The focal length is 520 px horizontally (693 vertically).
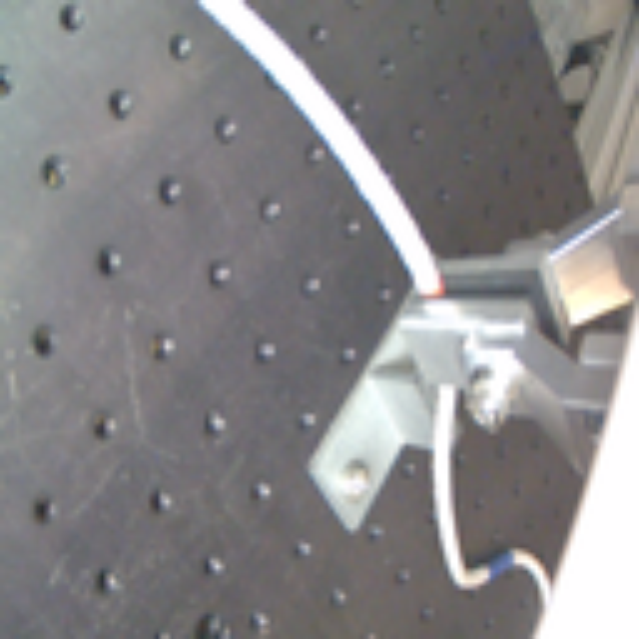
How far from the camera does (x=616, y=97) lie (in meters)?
0.397

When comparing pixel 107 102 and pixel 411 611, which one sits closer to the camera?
pixel 107 102

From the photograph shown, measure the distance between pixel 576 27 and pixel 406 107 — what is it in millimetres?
521

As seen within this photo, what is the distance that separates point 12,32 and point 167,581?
12.6 cm

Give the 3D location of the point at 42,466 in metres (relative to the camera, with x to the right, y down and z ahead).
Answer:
(-0.072, 0.030, 0.125)

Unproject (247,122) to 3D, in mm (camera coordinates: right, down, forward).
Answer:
(-22, -47, 162)

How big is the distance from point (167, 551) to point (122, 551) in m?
0.014

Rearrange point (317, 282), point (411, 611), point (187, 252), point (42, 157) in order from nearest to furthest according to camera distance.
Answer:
point (42, 157) < point (187, 252) < point (317, 282) < point (411, 611)

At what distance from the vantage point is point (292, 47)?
17.3 centimetres

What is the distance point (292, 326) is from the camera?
17.3 cm

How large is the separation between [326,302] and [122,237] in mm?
73

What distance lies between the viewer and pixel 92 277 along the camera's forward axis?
134 mm

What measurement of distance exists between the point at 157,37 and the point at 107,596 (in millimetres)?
124

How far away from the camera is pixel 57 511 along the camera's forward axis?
0.418 ft

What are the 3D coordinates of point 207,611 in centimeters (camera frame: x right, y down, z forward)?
(-3.4, 6.9, 15.3)

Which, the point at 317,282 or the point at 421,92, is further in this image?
the point at 421,92

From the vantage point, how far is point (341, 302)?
0.607ft

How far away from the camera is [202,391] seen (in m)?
0.153

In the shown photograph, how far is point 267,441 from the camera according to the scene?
167 millimetres

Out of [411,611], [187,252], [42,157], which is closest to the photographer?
[42,157]

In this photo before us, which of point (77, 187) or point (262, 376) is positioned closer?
point (77, 187)

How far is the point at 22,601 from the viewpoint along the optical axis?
12.0cm

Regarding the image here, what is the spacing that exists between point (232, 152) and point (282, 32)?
0.039 metres
